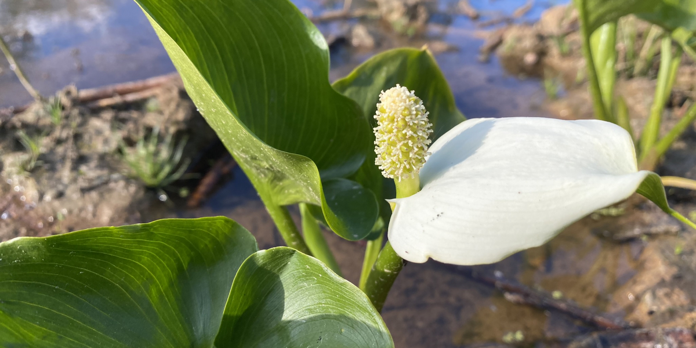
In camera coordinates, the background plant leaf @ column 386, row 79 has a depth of 12 centimetres.
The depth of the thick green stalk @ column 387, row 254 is 9 centimetres.
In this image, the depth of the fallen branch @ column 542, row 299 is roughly 17 centimetres.
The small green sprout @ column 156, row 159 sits 20 centimetres from the camera.
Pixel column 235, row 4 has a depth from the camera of 9 centimetres.
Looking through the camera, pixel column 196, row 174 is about 21 centimetres away.
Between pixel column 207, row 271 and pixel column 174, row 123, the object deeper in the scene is pixel column 174, row 123.
